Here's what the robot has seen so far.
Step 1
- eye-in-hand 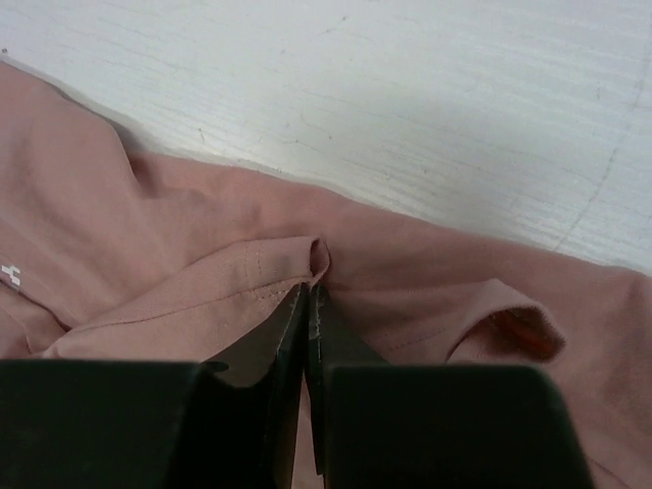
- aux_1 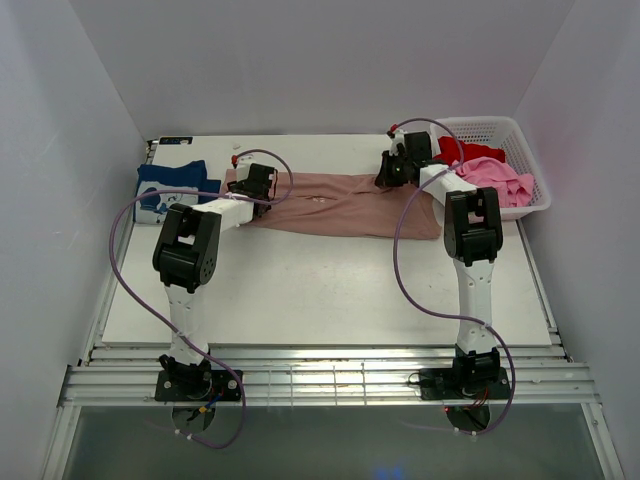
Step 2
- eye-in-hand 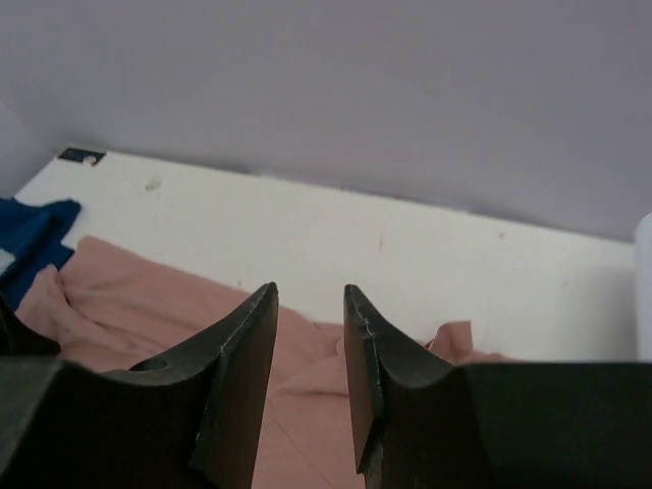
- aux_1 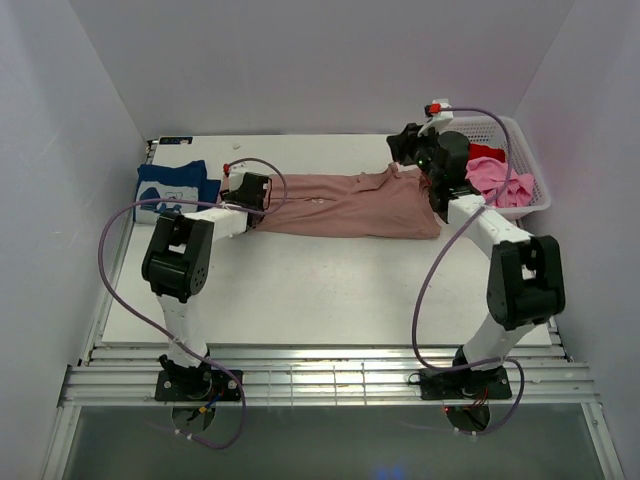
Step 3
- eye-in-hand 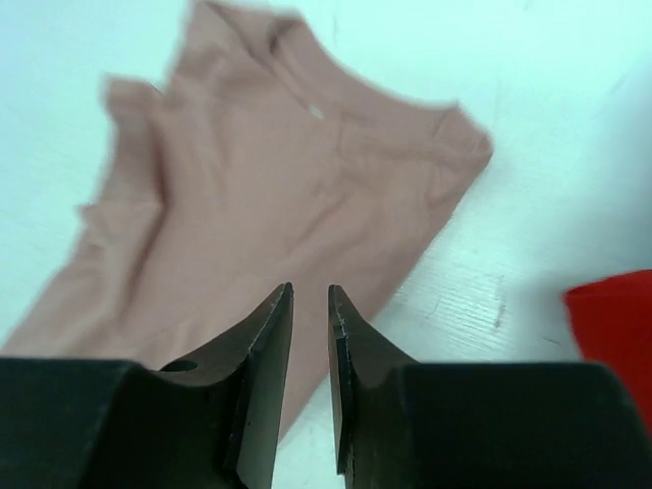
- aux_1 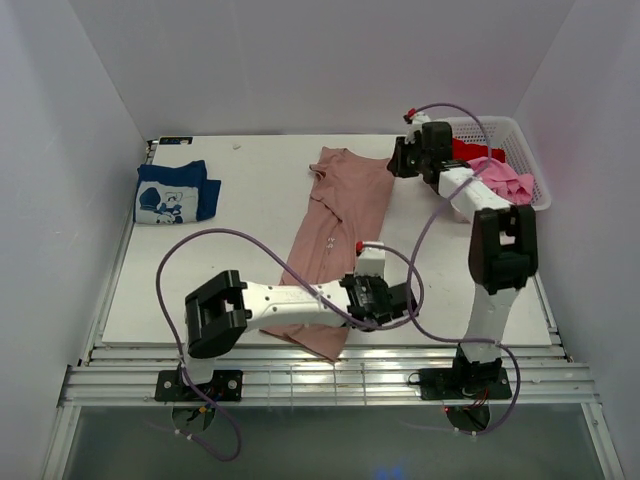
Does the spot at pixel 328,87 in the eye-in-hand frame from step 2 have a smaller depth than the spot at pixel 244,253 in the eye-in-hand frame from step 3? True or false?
False

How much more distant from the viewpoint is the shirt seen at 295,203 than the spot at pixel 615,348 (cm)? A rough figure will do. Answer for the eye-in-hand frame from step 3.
12 cm

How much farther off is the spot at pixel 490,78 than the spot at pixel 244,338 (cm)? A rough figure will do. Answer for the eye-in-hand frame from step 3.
17 cm

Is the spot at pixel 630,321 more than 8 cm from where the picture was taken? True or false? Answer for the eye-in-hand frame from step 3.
True

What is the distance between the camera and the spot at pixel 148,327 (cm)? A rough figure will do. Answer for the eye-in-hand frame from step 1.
17 cm

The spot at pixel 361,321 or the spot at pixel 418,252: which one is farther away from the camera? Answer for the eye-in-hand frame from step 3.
The spot at pixel 418,252

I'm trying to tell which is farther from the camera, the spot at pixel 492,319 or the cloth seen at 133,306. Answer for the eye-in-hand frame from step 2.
The cloth seen at 133,306

